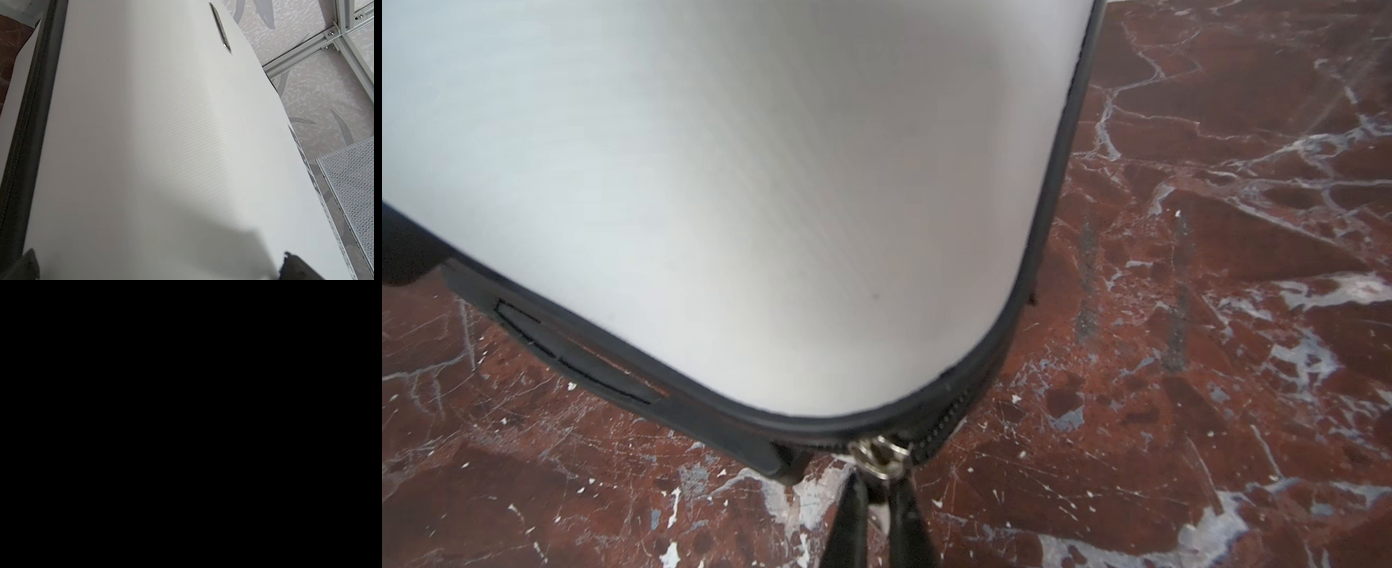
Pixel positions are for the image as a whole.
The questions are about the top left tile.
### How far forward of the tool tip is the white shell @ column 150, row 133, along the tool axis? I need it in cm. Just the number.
2.7

